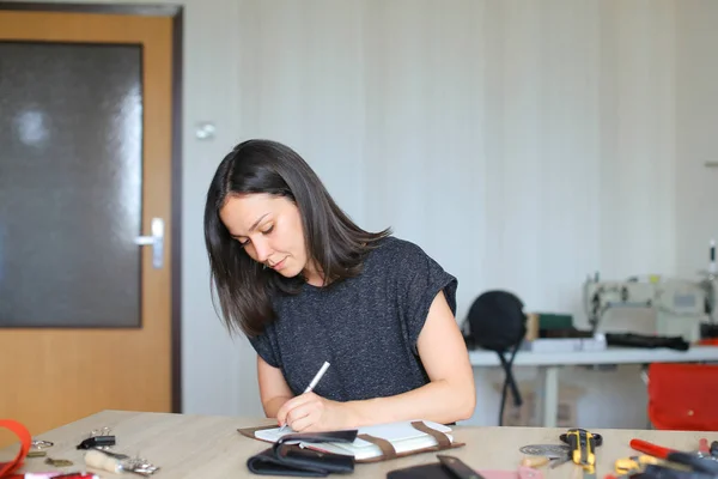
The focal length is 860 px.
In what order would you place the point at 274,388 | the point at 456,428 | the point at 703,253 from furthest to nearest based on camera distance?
1. the point at 703,253
2. the point at 274,388
3. the point at 456,428

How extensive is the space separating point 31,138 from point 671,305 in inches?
116

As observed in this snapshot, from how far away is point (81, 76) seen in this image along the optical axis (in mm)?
4039

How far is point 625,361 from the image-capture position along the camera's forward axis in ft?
11.1

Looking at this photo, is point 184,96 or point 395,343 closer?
point 395,343

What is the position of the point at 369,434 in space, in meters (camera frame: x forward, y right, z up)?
(1.43, 0.02, -0.32)

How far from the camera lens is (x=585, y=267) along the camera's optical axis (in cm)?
420

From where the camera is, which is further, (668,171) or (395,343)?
(668,171)

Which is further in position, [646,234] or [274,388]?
[646,234]

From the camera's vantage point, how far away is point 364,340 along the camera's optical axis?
5.96ft

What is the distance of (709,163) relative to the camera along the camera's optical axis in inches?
156

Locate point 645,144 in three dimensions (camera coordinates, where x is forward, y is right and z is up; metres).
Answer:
(4.23, 1.41, 0.47)

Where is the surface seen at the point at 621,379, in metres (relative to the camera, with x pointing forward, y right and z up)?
(4.29, 1.31, -0.69)

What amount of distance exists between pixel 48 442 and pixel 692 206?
337 centimetres

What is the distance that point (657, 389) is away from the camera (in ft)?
8.73

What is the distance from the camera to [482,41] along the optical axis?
419 cm

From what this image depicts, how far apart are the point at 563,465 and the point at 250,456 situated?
19.5 inches

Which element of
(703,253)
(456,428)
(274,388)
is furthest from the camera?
(703,253)

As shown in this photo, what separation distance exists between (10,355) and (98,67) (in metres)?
1.40

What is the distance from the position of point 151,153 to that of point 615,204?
2.25 m

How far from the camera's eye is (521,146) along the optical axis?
4.20 meters

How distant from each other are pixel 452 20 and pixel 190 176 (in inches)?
57.8

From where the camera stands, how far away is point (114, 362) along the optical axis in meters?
4.01
